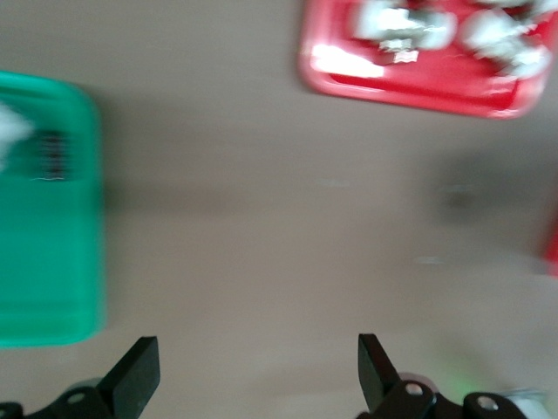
Prompt: In terms of depth, which comes first from the camera: the point at [347, 141] or the point at [529, 298]?
Response: The point at [347, 141], I think.

Prompt: What is the distance between the camera and the point at [110, 127]?
Response: Maybe 380 mm.

Prompt: how far the point at [529, 298] from the point at [384, 242]
Response: I get 402 mm.

Prompt: What's the camera's distance to the point at [489, 170]?
Response: The point at [489, 170] sits about 540 mm away.

Prompt: Estimate the distance from the camera to the point at [384, 242].
Response: Approximately 544 mm.

Prompt: Distance of the point at [519, 238] from the lens?
Response: Looks like 619 mm.

Prompt: I'd like the distance from the camera to the point at [448, 195].
Response: I'd estimate 538 mm.

